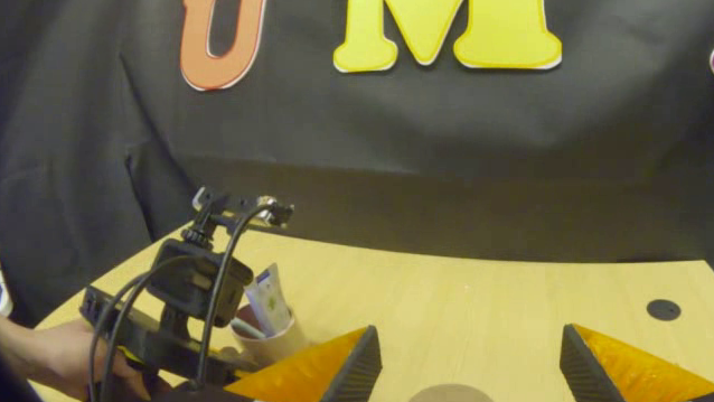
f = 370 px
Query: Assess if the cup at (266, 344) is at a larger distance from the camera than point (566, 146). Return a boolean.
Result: False
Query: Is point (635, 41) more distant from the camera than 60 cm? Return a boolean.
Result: False
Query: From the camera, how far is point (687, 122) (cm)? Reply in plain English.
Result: From the viewpoint of this photo, point (687, 122) is 30.7 cm away.
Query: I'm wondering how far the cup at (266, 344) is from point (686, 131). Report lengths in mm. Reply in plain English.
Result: Point (686, 131) and the cup at (266, 344) are 592 mm apart.
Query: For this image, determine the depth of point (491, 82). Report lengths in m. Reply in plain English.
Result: From where the picture was taken, point (491, 82) is about 0.432 m away.
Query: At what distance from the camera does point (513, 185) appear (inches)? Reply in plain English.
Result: The range from the camera to point (513, 185) is 18.4 in.
